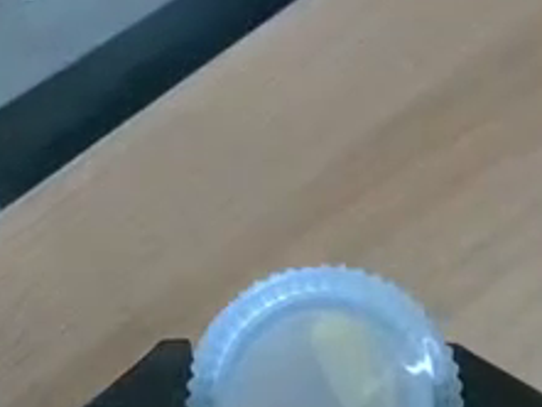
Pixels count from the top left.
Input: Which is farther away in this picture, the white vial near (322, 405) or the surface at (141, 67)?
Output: the surface at (141, 67)
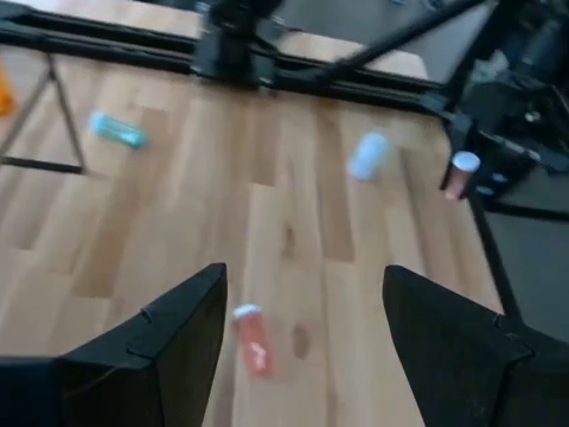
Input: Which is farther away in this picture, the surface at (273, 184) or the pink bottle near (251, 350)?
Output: the surface at (273, 184)
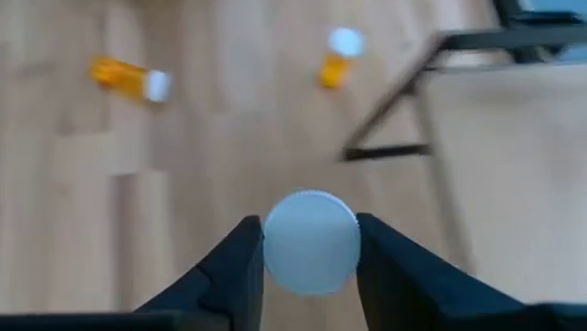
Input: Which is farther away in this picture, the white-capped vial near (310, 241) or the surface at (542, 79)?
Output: the surface at (542, 79)
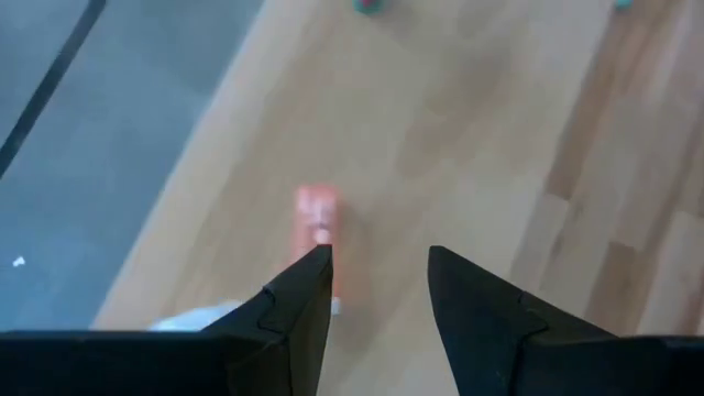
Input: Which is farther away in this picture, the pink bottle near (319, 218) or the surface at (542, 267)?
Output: the surface at (542, 267)
